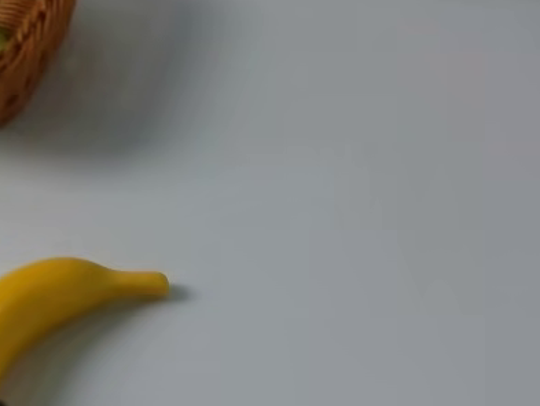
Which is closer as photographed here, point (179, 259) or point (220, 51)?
point (179, 259)

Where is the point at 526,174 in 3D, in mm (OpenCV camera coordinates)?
(164, -18, 525)

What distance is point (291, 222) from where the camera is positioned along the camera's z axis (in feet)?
1.601

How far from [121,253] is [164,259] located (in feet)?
0.078

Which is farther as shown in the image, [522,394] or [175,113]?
[175,113]

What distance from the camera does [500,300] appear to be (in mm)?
457

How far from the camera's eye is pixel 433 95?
57.2cm

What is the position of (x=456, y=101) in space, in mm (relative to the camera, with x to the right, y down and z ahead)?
(129, -70, 569)

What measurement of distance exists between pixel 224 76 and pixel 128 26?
0.086m

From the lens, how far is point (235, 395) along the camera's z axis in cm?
41.0

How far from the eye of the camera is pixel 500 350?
1.428 ft

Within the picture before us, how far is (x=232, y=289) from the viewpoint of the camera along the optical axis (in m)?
0.453

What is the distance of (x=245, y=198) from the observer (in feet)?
1.635

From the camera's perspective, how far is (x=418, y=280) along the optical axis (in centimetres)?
46.4

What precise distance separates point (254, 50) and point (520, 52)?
0.196m

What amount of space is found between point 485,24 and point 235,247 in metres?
0.293

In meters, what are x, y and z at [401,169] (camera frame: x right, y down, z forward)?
(0.084, -0.021, 0.522)

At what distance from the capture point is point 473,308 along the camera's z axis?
0.452 meters

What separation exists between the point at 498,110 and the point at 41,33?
301 millimetres

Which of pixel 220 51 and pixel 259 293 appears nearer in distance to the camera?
pixel 259 293

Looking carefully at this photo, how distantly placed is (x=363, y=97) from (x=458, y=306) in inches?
6.98
